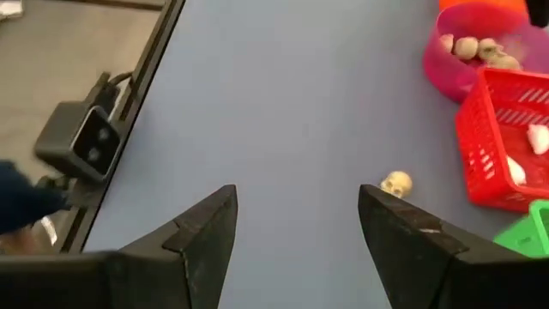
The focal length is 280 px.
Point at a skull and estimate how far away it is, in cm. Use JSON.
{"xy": [396, 182], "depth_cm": 21.8}
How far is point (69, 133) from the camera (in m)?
0.183
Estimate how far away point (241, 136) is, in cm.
25.3
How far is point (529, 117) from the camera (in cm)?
26.0
